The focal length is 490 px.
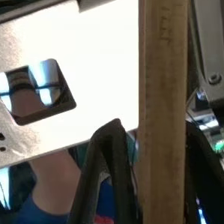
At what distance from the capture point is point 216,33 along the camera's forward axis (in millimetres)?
372

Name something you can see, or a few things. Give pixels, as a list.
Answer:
- wooden chopstick (163,37)

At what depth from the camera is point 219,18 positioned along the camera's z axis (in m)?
0.358

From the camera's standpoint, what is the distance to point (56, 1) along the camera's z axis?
0.334 metres

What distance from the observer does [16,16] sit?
13.30 inches

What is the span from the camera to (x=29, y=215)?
1.450m

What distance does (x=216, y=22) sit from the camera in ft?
1.187
